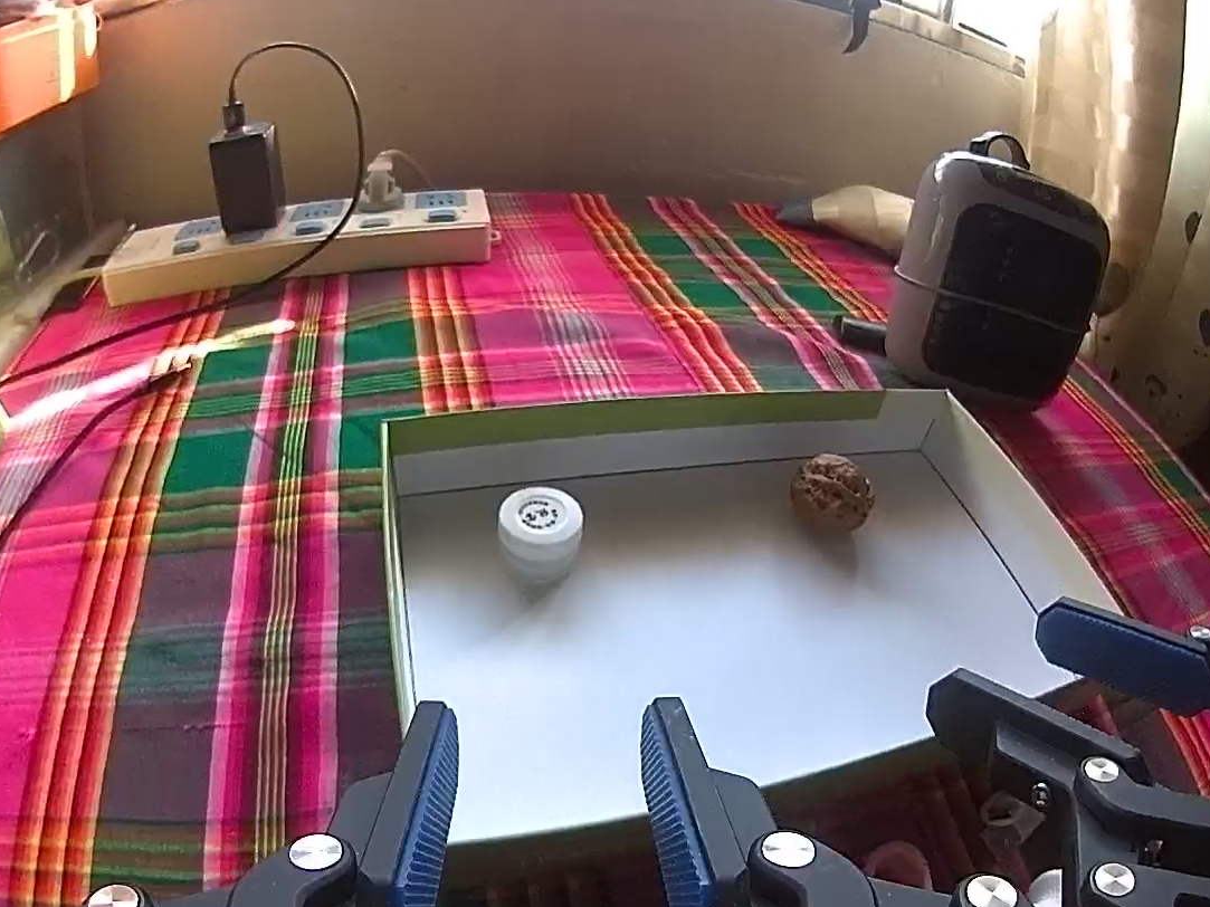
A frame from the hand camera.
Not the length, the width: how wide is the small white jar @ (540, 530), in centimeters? Maybe 2.6 cm.
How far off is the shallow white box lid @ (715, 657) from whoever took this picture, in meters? I'd say 0.206 m.
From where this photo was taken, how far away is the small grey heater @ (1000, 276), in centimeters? That's 26.6 cm.
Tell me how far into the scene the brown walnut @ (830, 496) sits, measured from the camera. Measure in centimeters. Approximately 22.9 cm.
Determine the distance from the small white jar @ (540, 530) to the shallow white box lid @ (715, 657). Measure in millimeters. About 67 mm.
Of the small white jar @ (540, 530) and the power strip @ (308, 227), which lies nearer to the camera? I'd say the small white jar.
